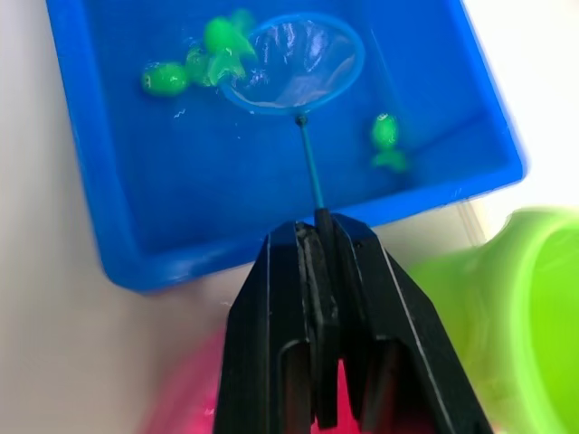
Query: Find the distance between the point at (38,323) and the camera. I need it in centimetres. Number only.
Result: 15.5
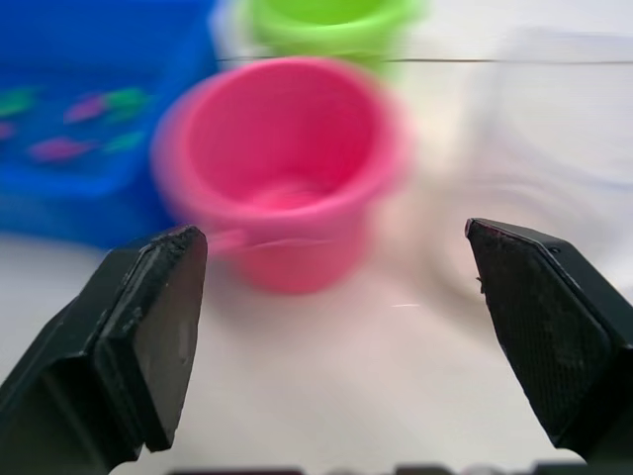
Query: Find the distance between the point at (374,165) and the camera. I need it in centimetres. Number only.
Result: 17.1
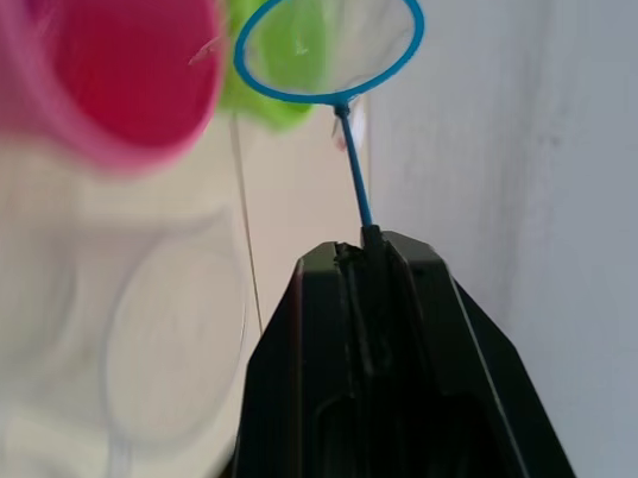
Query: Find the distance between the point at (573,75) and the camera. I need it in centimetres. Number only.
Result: 62.1
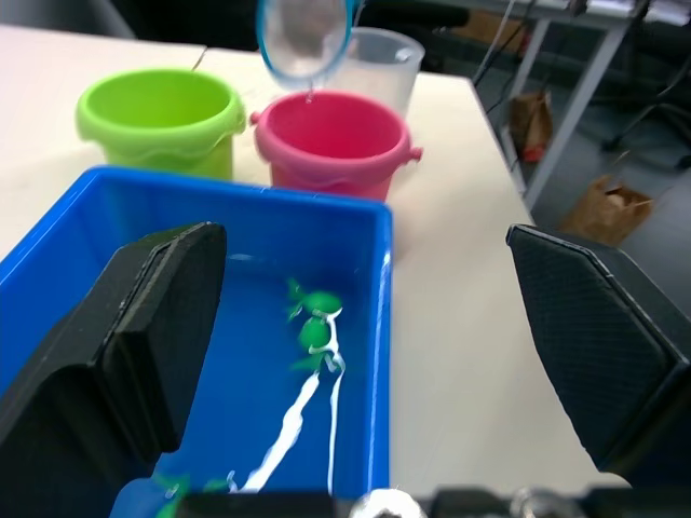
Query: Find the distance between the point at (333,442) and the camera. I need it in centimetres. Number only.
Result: 20.4
